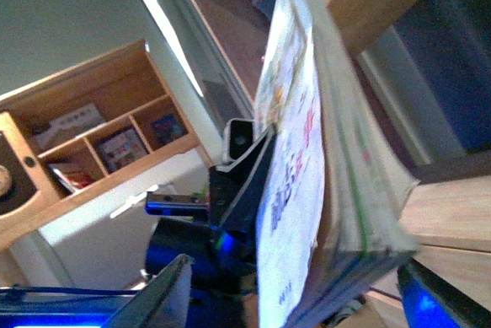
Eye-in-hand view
am I lined up on the paperback at (x=306, y=179) to within 30 mm
Answer yes or no. -> yes
What distance along the pointing axis separates the jaws from the paperback at (x=306, y=179), in millimetres? No need to be exact. Reply in plain English. -> Approximately 25 mm.
